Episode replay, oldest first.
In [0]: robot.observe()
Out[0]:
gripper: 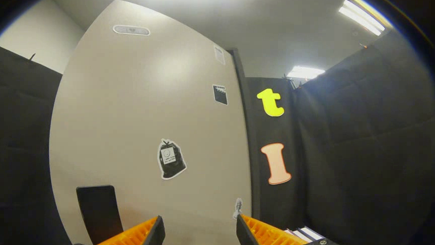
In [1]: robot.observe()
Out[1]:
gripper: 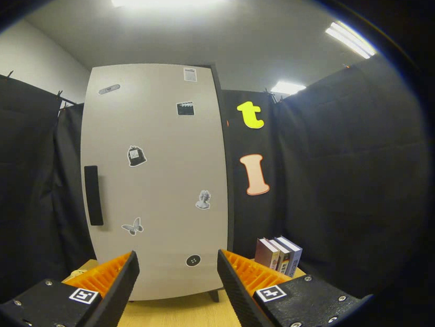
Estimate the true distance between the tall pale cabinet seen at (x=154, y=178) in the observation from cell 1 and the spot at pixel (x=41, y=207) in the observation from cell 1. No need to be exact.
Looks like 974 mm.
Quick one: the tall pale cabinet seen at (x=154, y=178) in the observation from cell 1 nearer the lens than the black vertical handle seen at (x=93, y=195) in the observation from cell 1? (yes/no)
No
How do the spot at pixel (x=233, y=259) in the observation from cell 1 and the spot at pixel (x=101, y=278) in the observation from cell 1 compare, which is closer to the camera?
Should be the spot at pixel (x=101, y=278) in the observation from cell 1.
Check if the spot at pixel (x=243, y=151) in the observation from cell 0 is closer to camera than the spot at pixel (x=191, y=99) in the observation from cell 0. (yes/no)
No
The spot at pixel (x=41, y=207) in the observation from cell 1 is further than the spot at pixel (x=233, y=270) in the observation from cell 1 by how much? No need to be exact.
The spot at pixel (x=41, y=207) in the observation from cell 1 is 489 mm farther back.
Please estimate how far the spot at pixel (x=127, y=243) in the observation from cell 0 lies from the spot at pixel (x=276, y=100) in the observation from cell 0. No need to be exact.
Around 1107 mm, point to point.
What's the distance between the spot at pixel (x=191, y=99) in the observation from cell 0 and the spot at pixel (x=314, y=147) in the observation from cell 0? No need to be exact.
About 912 mm.
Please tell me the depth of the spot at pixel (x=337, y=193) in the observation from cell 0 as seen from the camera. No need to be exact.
646 mm, roughly.
